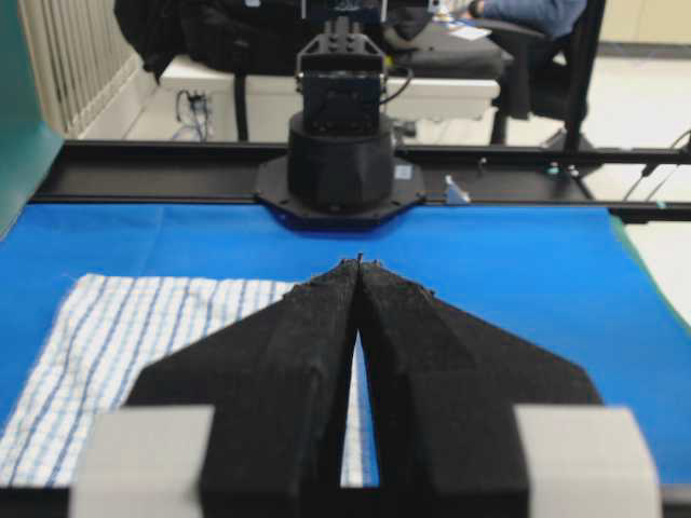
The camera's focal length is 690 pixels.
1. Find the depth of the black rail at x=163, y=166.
approximately 92.4 centimeters
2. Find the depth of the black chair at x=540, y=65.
approximately 185.5 centimeters
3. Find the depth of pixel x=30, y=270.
approximately 70.7 centimeters
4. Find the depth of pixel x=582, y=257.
approximately 74.6 centimeters
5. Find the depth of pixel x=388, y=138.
approximately 75.9 centimeters
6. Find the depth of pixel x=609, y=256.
approximately 74.9 centimeters
